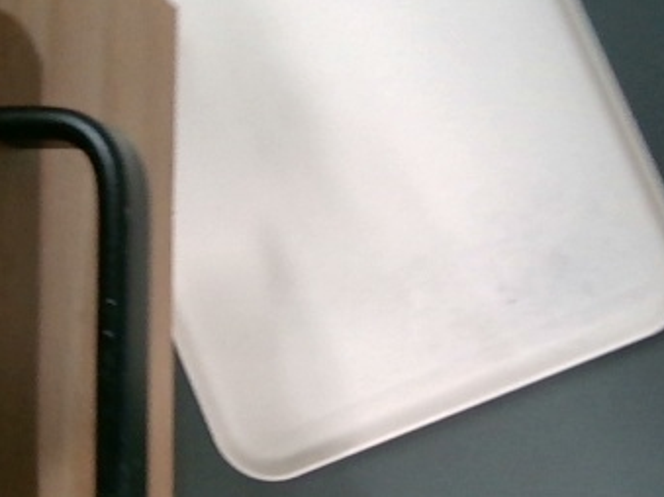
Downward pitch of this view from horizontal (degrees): 78
